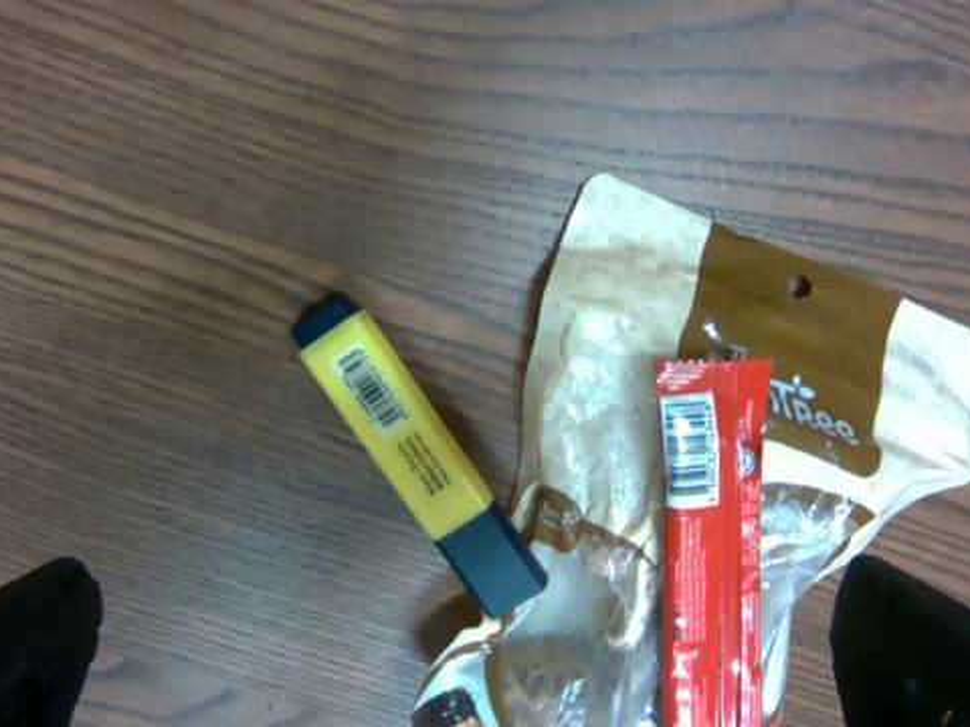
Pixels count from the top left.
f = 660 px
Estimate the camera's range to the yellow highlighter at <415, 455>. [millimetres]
~207mm
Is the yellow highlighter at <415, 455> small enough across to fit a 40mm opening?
yep
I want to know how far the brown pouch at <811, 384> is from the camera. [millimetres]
~202mm
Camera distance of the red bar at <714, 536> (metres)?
~0.190m
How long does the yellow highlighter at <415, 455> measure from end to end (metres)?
~0.117m
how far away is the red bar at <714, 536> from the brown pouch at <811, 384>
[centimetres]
~5.7cm
